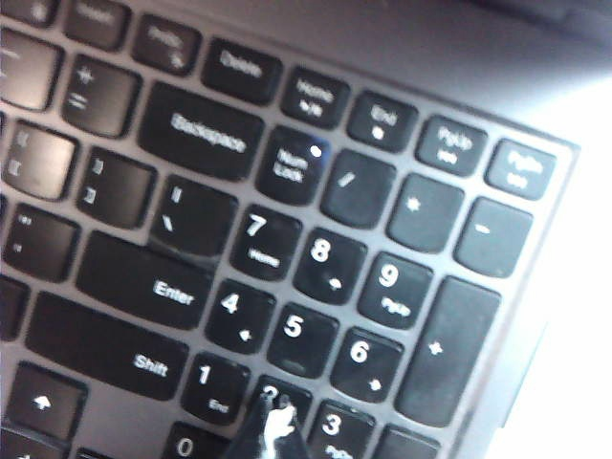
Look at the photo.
depth from camera for the point at [56, 417]
Use centimetres.
=> roughly 10.8 centimetres
Tell me how far into the scene the point at [568, 332] sits, measured from the camera. Use centimetres.
=> roughly 10.8 centimetres
Please report the distance between the lens and the point at [334, 203]. Use centimetres.
=> roughly 9.8 centimetres
At what distance from the camera does the point at [109, 54] appear? Use centimetres.
=> roughly 9.8 centimetres
i need the depth for the point at [14, 82]
Use centimetres.
=> roughly 10.1 centimetres
